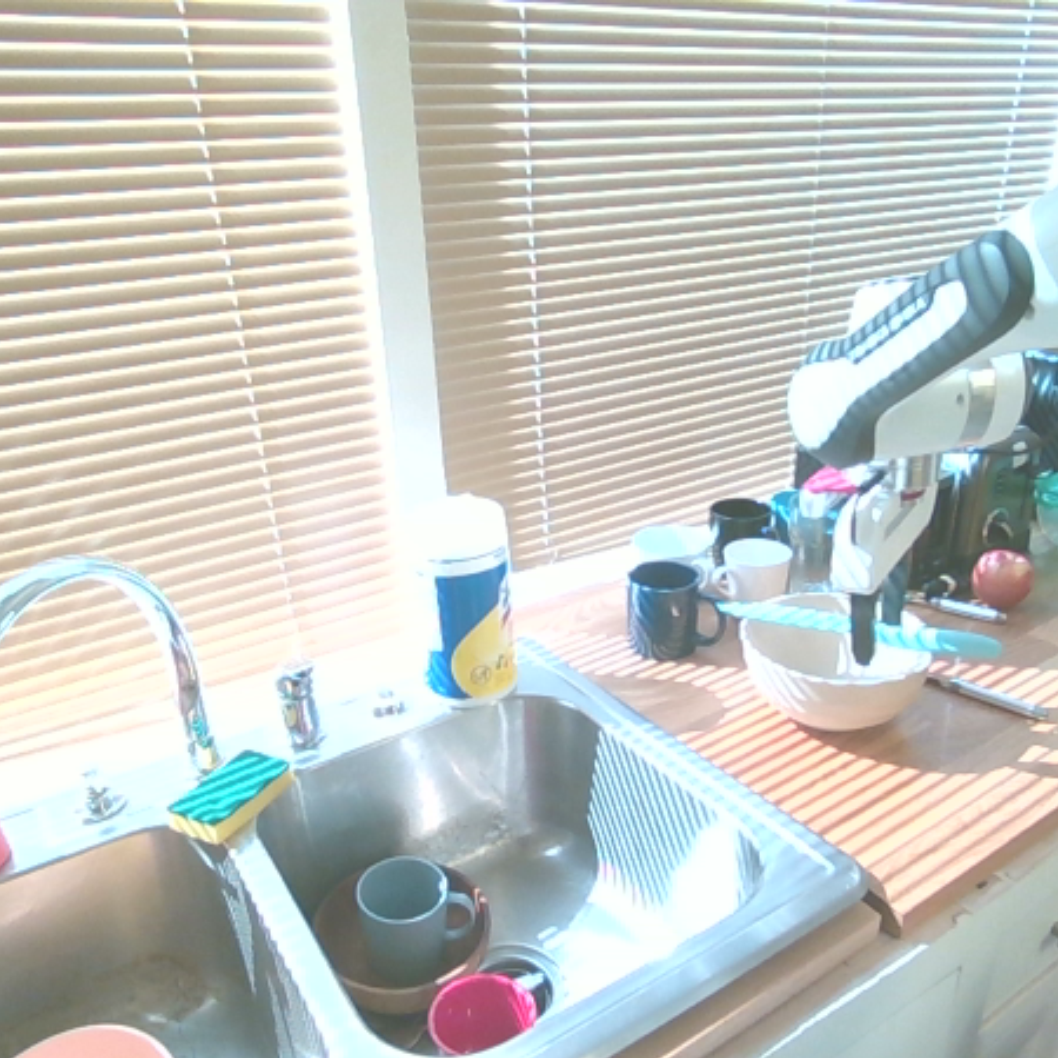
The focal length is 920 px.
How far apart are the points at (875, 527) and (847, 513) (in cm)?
2.8
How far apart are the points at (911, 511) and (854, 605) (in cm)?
10.5
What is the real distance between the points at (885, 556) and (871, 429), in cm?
18.3
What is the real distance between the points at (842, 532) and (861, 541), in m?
0.017
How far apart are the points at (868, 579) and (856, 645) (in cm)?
10.6
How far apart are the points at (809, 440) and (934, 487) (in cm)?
27.4
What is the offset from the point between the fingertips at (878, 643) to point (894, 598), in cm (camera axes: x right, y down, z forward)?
2.2, -4.4, 1.4
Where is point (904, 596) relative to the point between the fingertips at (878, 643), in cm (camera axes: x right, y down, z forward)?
2.9, -4.6, 0.7
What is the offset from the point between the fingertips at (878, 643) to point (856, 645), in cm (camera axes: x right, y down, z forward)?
-3.7, -0.1, -4.2
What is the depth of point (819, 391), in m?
0.679
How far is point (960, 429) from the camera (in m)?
0.686
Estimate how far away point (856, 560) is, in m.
0.783
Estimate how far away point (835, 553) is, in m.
0.793
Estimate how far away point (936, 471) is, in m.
0.804
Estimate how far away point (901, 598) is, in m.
0.917
